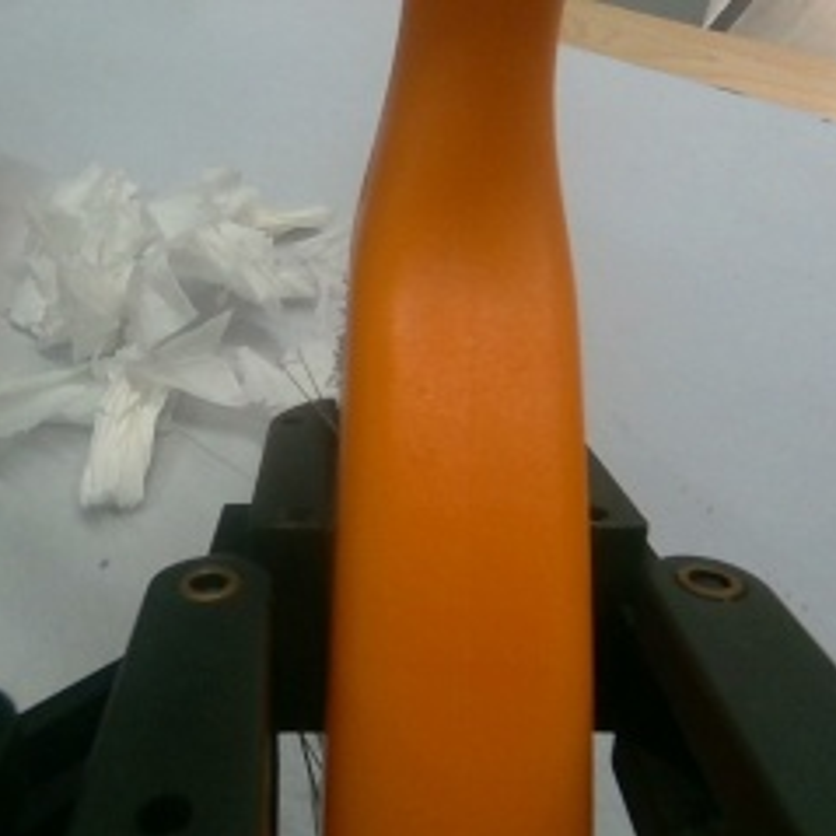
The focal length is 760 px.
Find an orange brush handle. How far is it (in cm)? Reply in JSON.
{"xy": [463, 620], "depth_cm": 6.7}
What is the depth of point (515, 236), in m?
0.079
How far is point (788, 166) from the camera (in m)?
0.322
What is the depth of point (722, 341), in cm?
26.4
